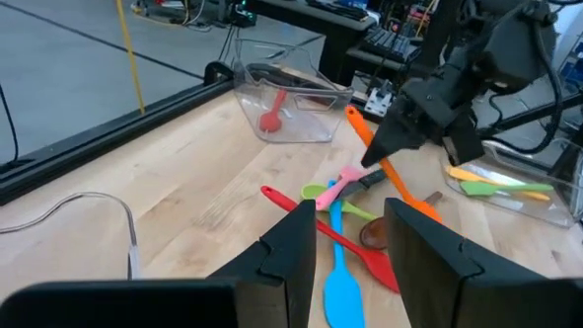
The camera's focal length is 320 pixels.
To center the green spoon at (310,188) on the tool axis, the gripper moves 22 millimeters left and 140 millimeters down.
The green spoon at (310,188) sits 334 millimeters from the gripper's fingertips.
